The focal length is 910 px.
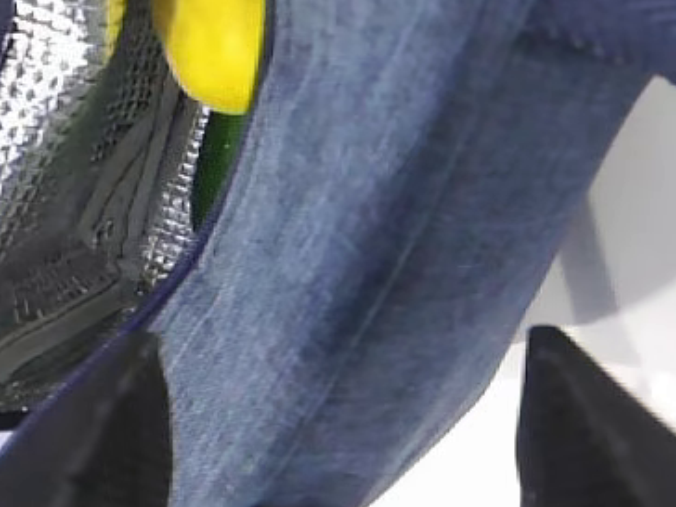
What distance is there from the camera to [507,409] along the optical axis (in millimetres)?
270

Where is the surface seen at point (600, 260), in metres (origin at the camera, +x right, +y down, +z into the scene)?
(0.067, 0.002, 0.233)

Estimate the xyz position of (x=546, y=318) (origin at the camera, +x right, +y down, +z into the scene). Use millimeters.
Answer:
(57, 18, 251)

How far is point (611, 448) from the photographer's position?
0.291 ft

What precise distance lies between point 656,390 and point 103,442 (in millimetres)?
169

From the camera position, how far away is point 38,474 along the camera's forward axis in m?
0.085

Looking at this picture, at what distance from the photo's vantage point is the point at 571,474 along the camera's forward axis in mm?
96

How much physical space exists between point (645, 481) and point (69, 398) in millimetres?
57

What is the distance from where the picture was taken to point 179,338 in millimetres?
151

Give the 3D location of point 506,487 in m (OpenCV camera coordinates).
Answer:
(0.049, 0.068, 0.270)

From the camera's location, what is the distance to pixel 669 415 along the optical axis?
0.222 m

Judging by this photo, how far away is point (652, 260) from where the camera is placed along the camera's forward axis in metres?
0.221

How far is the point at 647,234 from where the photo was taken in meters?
0.221

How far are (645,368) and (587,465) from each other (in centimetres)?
14.6

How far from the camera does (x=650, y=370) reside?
0.226 metres
